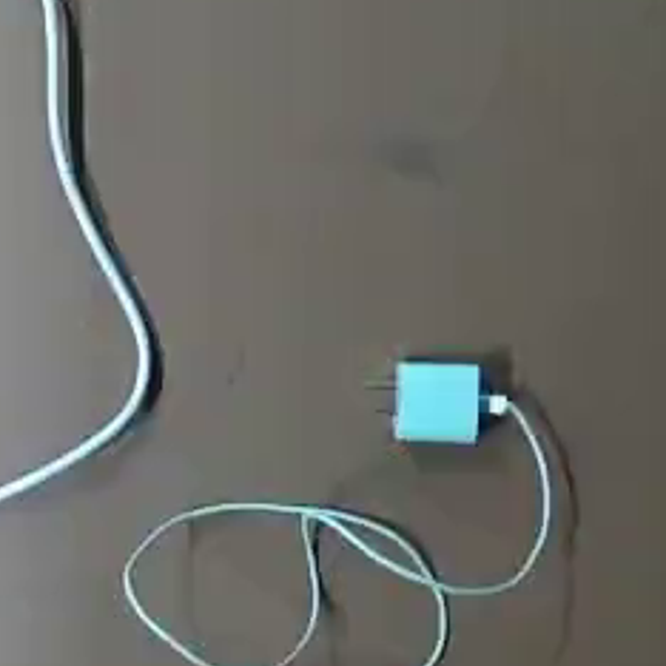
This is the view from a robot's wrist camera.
depth from camera for the small teal charger cube near (x=439, y=394)
Report lengths in m.
Answer:
0.59 meters
How much jaw opening does the small teal charger cube near (x=439, y=394) require, in m?
Answer:
0.05 meters
